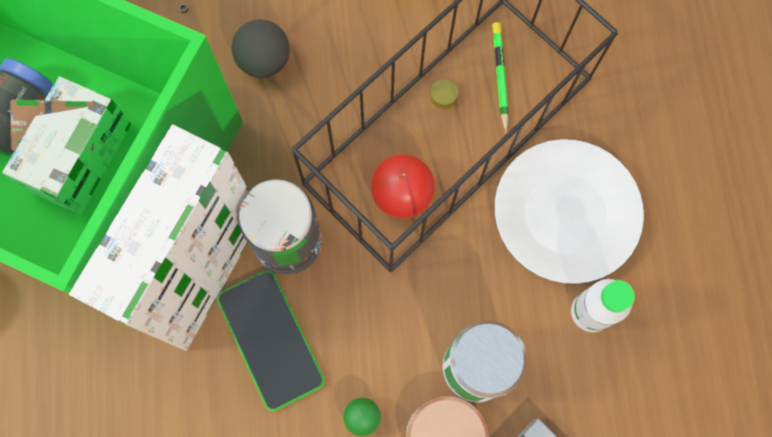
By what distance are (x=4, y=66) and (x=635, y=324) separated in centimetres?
75.6

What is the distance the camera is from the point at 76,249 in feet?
2.377

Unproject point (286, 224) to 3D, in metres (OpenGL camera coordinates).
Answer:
(-0.098, -0.006, -0.828)

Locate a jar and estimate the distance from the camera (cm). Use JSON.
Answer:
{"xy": [17, 88], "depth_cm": 92.9}

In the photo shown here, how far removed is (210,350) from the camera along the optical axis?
922 mm

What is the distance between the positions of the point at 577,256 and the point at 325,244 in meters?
0.283

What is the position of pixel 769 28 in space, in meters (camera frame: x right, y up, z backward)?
(0.464, 0.229, -1.023)

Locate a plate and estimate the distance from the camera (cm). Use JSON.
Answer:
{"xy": [569, 211], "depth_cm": 96.0}

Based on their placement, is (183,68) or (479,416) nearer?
(183,68)

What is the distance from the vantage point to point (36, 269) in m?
0.720

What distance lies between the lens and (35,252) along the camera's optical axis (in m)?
0.945

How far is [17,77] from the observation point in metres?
0.932

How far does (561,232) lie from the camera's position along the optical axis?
0.954 meters

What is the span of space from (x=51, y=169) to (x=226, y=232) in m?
0.205

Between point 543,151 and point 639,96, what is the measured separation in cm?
14.4

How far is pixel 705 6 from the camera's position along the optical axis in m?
1.029

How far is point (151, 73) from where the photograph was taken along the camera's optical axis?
36.60 inches

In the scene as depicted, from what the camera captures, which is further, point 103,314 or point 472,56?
point 472,56

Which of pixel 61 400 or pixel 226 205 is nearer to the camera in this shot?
pixel 226 205
